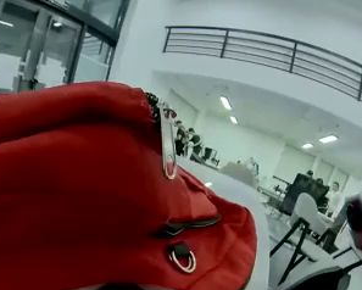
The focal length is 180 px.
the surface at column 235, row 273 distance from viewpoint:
0.16 m
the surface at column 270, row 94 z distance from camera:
4.12 m
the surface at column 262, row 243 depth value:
0.31 m
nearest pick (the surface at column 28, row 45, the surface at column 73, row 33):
The surface at column 28, row 45
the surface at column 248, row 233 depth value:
0.25 m
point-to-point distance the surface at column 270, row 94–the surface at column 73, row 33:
4.02 m
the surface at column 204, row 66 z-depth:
4.46 m
